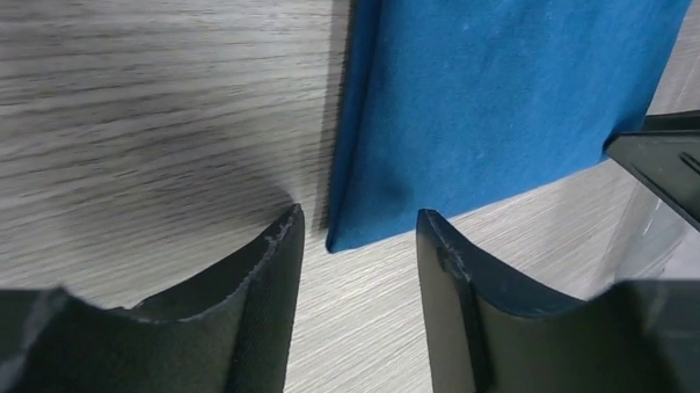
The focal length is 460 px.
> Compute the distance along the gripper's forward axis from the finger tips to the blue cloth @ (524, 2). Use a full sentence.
In the gripper's forward direction, the gap from the tips to the blue cloth measures 67 mm.
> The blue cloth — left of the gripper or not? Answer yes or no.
No.
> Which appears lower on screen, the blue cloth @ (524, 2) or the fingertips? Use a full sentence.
The fingertips are lower in the image.
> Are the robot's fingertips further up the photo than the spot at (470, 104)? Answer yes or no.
No.
